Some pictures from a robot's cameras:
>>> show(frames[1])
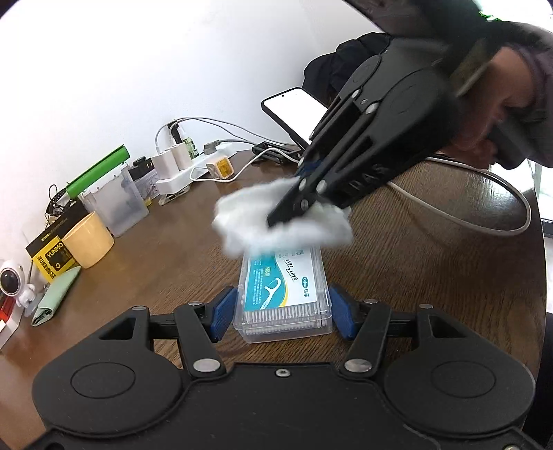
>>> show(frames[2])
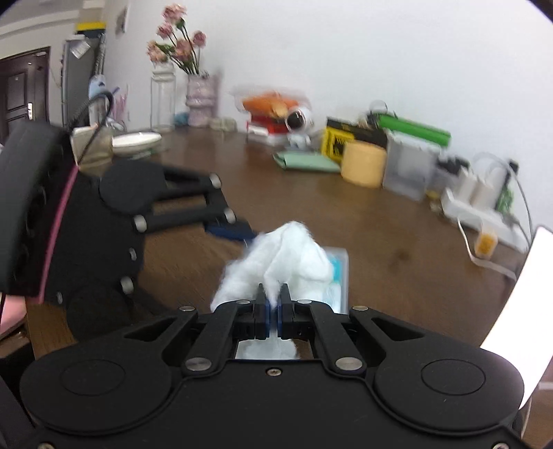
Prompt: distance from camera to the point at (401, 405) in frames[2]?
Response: 3.6 centimetres

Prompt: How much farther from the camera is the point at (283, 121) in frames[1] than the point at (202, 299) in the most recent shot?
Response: 9.9 centimetres

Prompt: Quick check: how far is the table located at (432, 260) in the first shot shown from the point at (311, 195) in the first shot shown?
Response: 9.9 centimetres

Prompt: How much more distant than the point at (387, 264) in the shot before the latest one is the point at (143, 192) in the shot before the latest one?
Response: 39.2 centimetres

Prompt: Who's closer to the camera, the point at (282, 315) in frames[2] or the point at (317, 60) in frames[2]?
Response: the point at (282, 315) in frames[2]

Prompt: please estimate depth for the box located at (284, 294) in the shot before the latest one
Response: 14.1 centimetres

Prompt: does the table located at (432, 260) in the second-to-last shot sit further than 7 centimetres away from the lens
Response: yep

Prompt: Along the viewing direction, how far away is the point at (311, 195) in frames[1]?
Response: 15.6 centimetres

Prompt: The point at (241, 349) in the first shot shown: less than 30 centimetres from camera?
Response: yep

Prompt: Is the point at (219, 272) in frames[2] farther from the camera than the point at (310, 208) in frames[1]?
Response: yep

